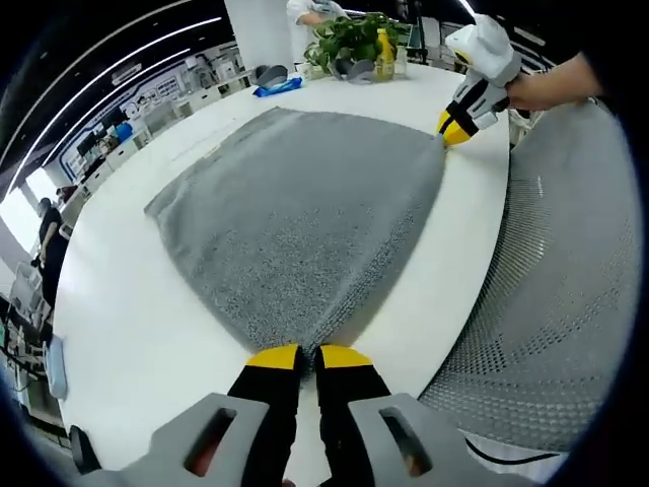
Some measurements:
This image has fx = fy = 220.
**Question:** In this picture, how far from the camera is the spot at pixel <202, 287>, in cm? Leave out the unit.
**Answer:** 16.4

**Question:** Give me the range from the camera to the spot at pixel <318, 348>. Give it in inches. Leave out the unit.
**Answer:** 4.0

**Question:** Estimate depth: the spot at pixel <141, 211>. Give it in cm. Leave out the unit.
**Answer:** 28.4

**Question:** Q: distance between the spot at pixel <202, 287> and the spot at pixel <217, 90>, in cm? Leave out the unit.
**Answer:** 290.9

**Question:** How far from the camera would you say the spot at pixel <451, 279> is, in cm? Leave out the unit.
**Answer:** 13.6

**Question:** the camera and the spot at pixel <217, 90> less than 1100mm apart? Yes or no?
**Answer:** No

